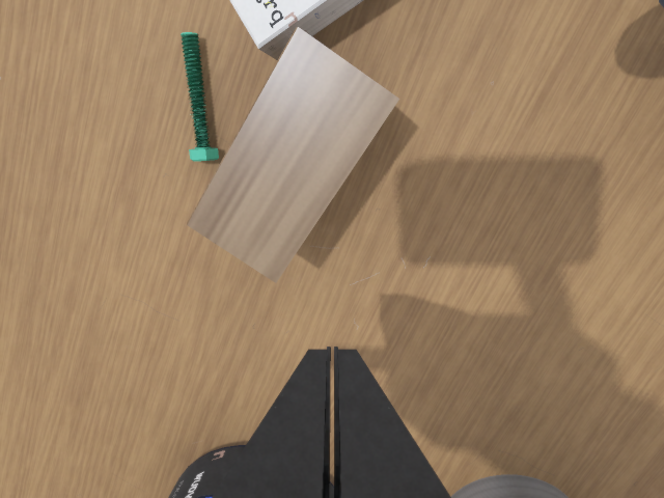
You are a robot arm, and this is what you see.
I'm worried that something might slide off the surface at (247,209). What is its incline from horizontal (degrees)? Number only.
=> 0
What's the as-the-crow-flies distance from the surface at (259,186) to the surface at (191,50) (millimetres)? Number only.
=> 58
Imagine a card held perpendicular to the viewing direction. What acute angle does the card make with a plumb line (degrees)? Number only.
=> 72
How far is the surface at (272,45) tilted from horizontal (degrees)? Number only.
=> 89
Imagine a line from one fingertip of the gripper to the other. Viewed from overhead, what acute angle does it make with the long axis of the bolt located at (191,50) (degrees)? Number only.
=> 88
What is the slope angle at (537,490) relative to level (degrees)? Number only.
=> 85
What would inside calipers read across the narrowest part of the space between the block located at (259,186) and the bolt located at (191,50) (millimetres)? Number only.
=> 10
